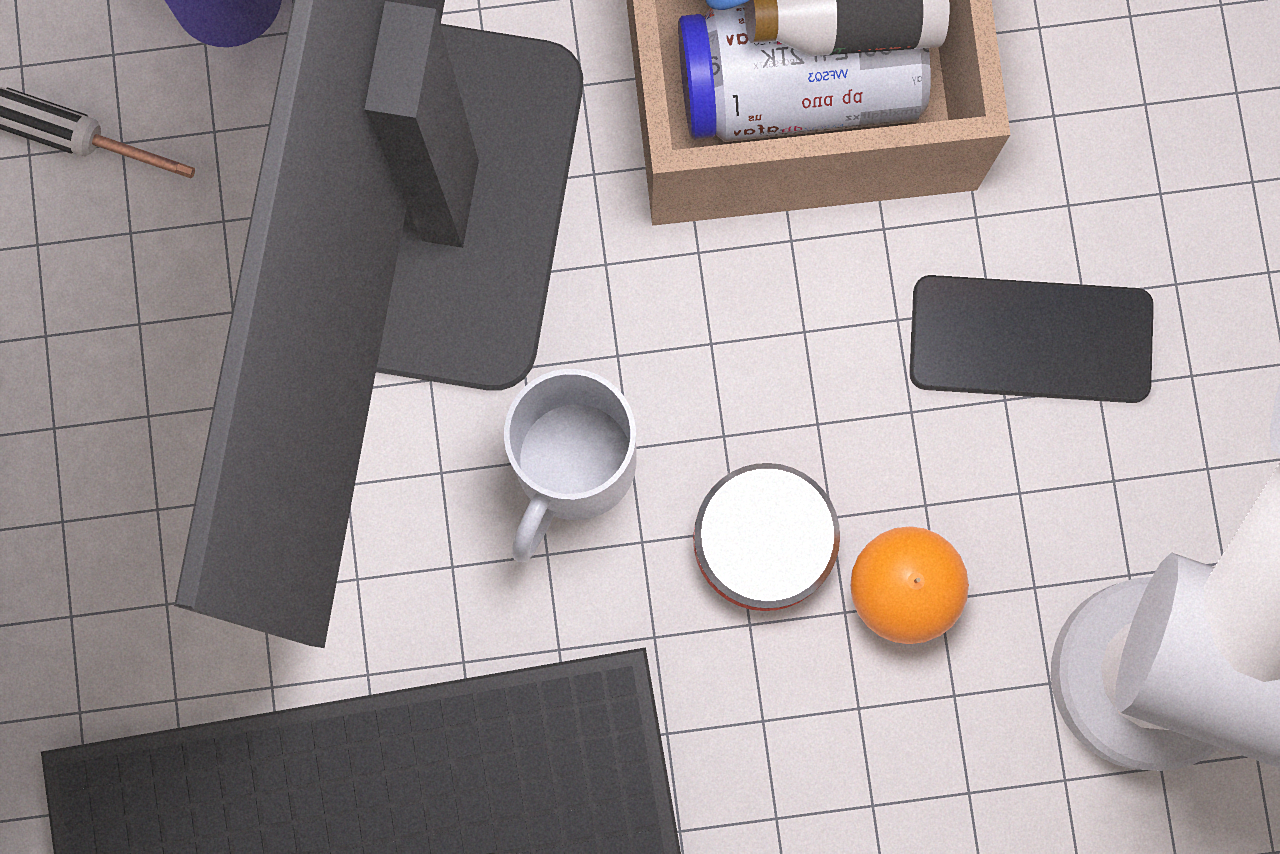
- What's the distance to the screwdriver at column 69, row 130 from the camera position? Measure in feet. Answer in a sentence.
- The z-distance from the camera to the screwdriver at column 69, row 130 is 4.2 feet.
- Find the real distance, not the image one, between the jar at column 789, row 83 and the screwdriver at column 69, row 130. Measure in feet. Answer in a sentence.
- The actual distance between the jar at column 789, row 83 and the screwdriver at column 69, row 130 is close to 1.4 feet.
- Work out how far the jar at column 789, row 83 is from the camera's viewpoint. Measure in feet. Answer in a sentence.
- Relative to the camera, the jar at column 789, row 83 sits at a depth of 4.0 feet.
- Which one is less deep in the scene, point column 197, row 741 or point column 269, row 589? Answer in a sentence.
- Of point column 197, row 741 and point column 269, row 589, the shallower in depth is point column 269, row 589.
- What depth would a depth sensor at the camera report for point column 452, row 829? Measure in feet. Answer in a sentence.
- The range from the camera to point column 452, row 829 is 4.0 feet.
